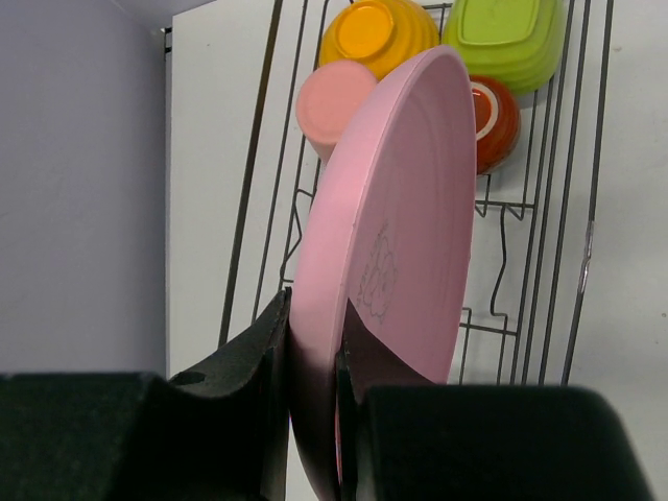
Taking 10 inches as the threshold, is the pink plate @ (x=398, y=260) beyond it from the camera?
nope
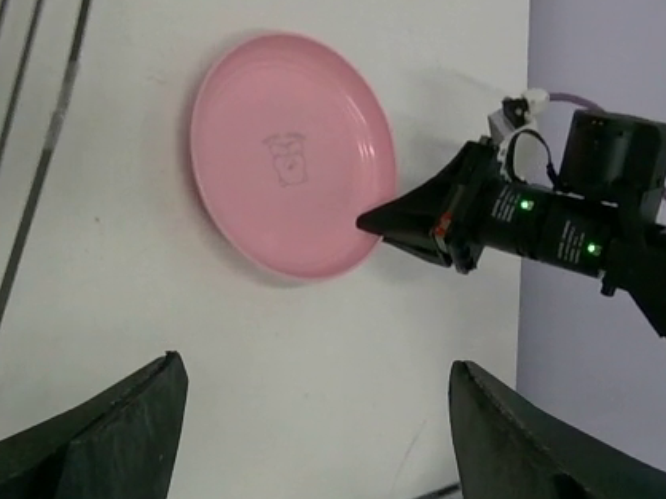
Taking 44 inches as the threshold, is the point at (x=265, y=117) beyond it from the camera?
nope
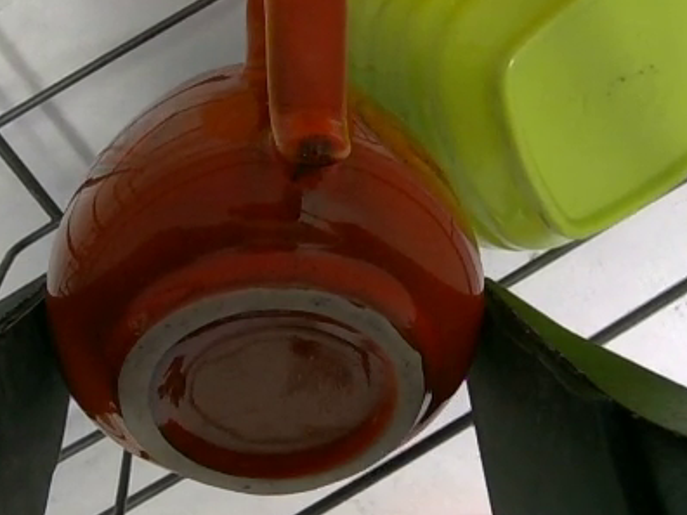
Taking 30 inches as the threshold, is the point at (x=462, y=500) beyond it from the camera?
nope
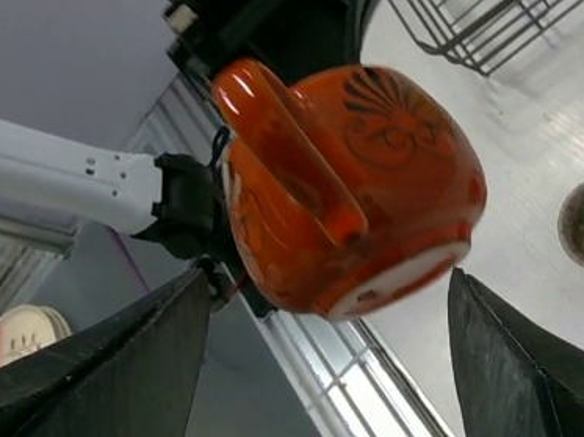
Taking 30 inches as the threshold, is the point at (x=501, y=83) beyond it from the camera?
nope
